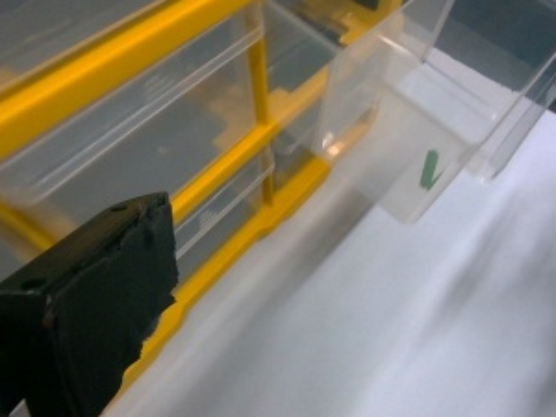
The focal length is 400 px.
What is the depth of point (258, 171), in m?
0.246
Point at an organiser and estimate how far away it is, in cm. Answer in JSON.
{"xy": [128, 151], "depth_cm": 16.3}
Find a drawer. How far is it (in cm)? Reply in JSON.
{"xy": [212, 223], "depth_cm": 22.9}
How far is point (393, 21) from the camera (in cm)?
19.3
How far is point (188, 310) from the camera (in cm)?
28.2
